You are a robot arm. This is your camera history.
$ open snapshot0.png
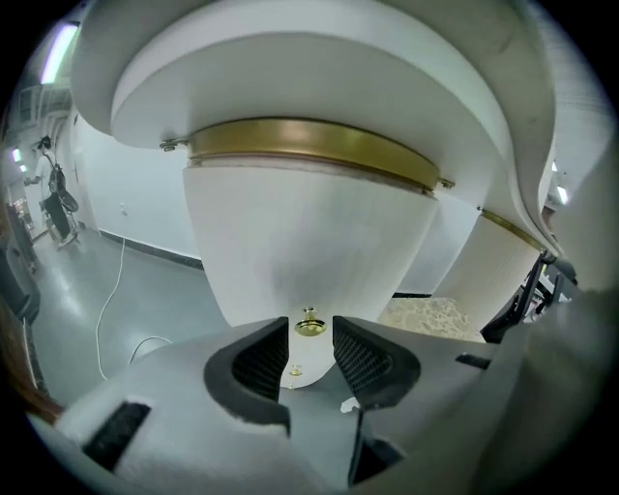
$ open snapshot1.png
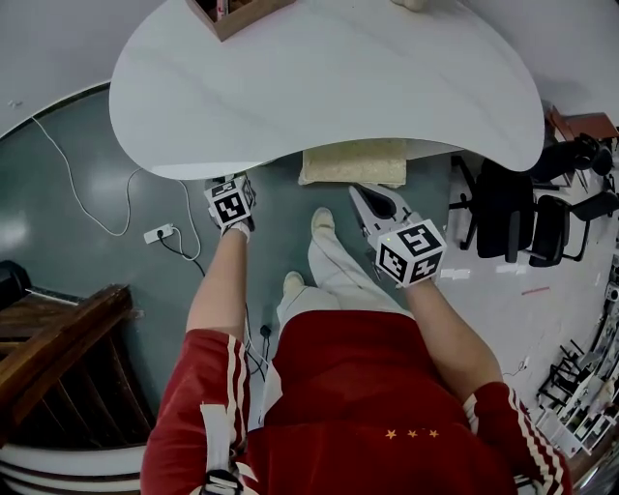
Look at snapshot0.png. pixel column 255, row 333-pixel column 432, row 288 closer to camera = pixel column 255, row 333
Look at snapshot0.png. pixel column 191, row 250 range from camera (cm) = 85.0
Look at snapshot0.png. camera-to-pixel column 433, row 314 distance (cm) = 31.3
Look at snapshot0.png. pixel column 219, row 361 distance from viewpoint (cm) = 4.5
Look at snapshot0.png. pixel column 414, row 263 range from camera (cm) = 73.0
